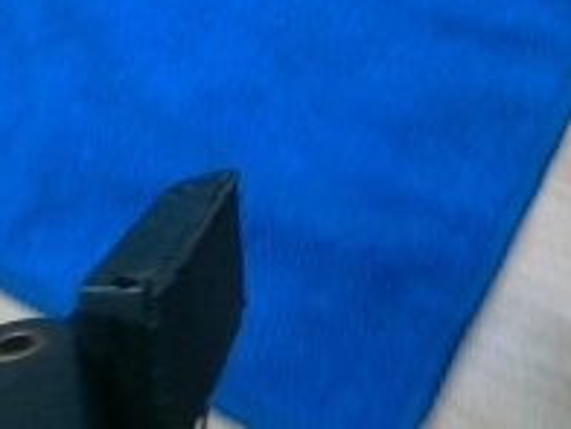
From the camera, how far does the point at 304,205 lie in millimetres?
159

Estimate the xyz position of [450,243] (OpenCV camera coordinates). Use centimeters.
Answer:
(3.9, 0.7, 14.6)

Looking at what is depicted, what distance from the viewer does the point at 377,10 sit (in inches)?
7.07

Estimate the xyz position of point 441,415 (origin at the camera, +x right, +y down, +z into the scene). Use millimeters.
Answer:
(33, 42, 131)

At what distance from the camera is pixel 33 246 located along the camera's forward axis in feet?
0.57

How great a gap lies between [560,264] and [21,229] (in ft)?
0.45

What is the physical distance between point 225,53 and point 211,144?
0.03 meters

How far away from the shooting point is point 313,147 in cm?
16.5

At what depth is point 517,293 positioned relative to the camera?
137 millimetres

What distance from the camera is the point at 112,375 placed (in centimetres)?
7.2

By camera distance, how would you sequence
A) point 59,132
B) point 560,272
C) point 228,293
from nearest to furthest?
point 228,293, point 560,272, point 59,132

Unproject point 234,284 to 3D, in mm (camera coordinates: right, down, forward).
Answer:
(-7, 10, 97)

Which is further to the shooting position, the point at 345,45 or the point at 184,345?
the point at 345,45

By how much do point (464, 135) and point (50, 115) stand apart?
117 mm

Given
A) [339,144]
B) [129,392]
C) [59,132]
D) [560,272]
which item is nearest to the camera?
[129,392]

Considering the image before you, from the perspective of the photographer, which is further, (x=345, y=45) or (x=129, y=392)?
(x=345, y=45)

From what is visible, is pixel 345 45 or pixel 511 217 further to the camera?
pixel 345 45

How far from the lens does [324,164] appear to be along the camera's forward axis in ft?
0.53

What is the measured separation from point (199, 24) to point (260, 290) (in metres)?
0.09

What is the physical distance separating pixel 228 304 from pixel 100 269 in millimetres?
25

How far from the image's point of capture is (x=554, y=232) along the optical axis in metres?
0.14

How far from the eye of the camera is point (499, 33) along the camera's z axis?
166 mm
